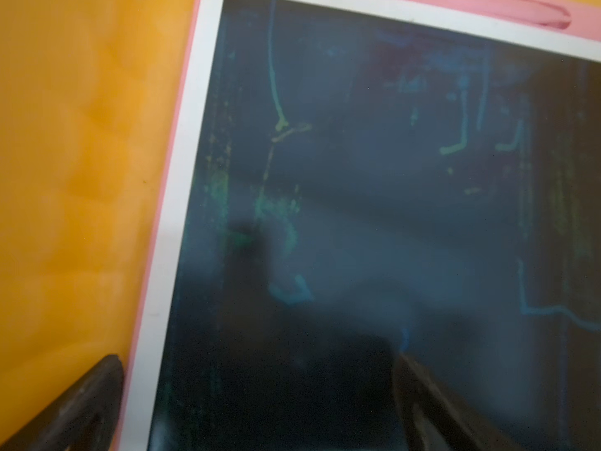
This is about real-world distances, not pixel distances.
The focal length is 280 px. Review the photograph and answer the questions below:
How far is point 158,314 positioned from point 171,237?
0.025m

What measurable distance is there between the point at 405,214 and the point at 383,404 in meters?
0.063

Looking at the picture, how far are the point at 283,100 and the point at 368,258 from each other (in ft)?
0.207

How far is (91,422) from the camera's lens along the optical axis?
0.075m

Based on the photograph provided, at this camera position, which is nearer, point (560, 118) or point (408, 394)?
point (408, 394)

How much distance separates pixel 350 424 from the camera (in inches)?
3.98

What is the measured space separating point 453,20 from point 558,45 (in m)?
0.044

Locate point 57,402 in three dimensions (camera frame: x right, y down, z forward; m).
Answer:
(-0.062, 0.043, 0.065)

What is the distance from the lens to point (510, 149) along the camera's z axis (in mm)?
119

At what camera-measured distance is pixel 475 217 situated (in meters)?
0.115

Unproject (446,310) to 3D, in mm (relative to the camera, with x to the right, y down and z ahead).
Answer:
(51, 28, 111)

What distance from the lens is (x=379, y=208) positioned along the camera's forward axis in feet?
0.354

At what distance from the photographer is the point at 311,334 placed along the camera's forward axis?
10.1 centimetres

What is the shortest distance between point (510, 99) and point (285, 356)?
0.126 meters

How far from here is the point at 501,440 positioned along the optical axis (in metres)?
0.069

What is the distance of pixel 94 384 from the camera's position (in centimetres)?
7.4

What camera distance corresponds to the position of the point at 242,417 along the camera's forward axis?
0.309 ft

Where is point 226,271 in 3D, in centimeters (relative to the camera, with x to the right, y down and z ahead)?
(-2.7, 1.5, 9.6)

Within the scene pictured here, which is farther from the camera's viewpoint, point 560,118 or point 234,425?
point 560,118

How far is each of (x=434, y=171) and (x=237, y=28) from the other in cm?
9.1
